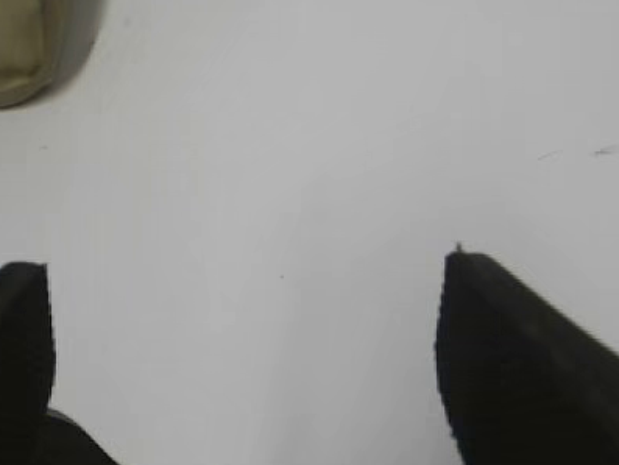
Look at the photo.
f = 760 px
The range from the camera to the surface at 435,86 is 409 millimetres.
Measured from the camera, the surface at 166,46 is 436 millimetres away.
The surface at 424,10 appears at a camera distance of 434 millimetres.
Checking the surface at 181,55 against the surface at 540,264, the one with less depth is the surface at 540,264.
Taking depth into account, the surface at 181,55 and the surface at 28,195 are 117 millimetres apart.
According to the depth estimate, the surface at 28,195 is 396 millimetres from the camera.
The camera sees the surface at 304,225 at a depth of 377 millimetres.
